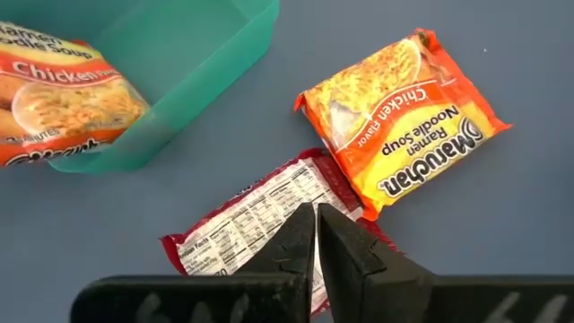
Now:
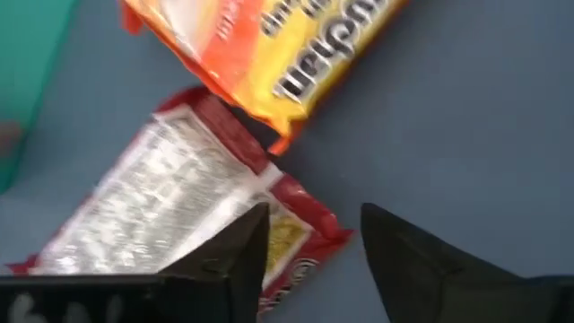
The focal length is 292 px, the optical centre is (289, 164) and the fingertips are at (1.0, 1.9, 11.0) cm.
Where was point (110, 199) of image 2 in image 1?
[256, 205]
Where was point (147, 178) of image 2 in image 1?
[290, 198]
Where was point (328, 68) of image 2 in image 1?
[410, 185]
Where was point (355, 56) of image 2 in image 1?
[423, 182]
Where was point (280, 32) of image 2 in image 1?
[391, 156]
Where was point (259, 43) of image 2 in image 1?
[378, 157]
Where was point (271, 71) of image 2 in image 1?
[380, 174]
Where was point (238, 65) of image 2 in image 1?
[362, 163]
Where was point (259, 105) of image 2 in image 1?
[368, 190]
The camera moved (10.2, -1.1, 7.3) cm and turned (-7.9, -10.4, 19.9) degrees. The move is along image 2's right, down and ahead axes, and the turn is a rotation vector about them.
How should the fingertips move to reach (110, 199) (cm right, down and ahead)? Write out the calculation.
Same point in image 1: (256, 205)
Lens distortion: small
Corrected for the turn = (256, 205) rotated by (7.9, 10.4, -19.9) degrees = (317, 165)
Disparity in x = 317 - 110 = 207 px
Pixels from centre = 317 - 289 = 28 px
Depth = (focal length × move right - pixels from centre × move ahead) / disparity = (292 × 10.2 - 28 × 7.3) / 207 = (2978.4 - 204.4) / 207 = 2774 / 207 = 13.4 cm
Right of the camera = (x - centre x) × depth / focal length = (110 - 289) × 13.4 / 292 = -8.2 cm
Down from the camera = (y - centre y) × depth / focal length = (199 - 164) × 13.4 / 292 = 1.6 cm
From the fingertips = (right, down, depth) - fingertips = (-8.2, 1.6, 13.4) - (1.0, 1.9, 11.0) = (-9.2, -0.3, 2.4) cm
Between the fingers? no
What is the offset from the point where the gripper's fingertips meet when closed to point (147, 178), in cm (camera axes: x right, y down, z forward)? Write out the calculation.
Same point in image 1: (290, 198)
Lens distortion: small
Corrected for the turn = (290, 198) rotated by (7.9, 10.4, -19.9) degrees = (347, 147)
Disparity in x = 347 - 147 = 200 px
Pixels from centre = 347 - 289 = 58 px
Depth = (focal length × move right - pixels from centre × move ahead) / disparity = (292 × 10.2 - 58 × 7.3) / 200 = (2978.4 - 423.4) / 200 = 2555 / 200 = 12.8 cm
Right of the camera = (x - centre x) × depth / focal length = (147 - 289) × 12.8 / 292 = -6.2 cm
Down from the camera = (y - centre y) × depth / focal length = (178 - 164) × 12.8 / 292 = 0.6 cm
From the fingertips = (right, down, depth) - fingertips = (-6.2, 0.6, 12.8) - (1.0, 1.9, 11.0) = (-7.2, -1.3, 1.8) cm
Between the fingers? no
